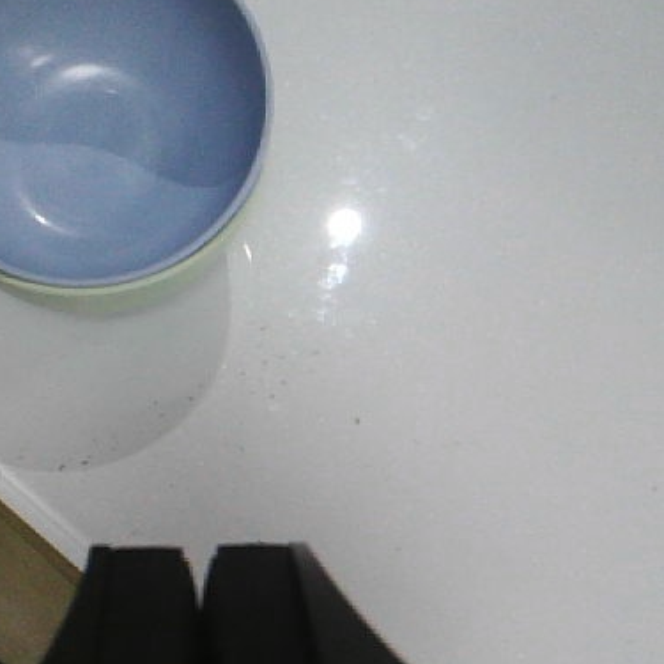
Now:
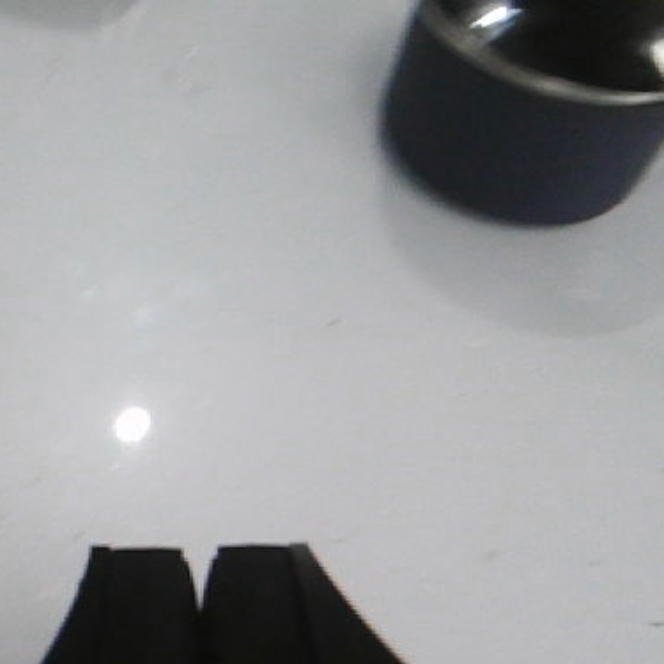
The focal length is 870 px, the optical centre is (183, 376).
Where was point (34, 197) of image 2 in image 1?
[349, 15]
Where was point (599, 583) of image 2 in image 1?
out of view
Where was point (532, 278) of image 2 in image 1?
out of view
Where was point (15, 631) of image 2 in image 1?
[280, 499]
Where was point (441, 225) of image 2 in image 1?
out of view
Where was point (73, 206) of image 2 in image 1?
[392, 31]
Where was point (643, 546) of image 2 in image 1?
out of view
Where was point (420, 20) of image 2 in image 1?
out of view
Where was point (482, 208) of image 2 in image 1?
out of view
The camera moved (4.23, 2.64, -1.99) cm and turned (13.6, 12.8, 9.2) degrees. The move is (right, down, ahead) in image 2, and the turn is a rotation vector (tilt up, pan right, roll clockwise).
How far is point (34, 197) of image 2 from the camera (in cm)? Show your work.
Same point in image 1: (349, 15)
Lens distortion: small
Without the rotation = (349, 15) rotated by (-13.6, -12.8, -9.2) degrees = (109, 237)
Shift in x = 109 - 34 = 75 px
Pixels from centre = 109 - 183 = -74 px
Depth = (focal length * move right - pixels from centre * move ahead) / shift = (870 * 4.23 - (-74) * (-1.99)) / 75 = (3680.1 - 147.26) / 75 = 3532.84 / 75 = 47.1 cm
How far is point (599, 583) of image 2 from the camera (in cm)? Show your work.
Same point in image 1: out of view, so can't triangulate
Depth: about 36.8 cm
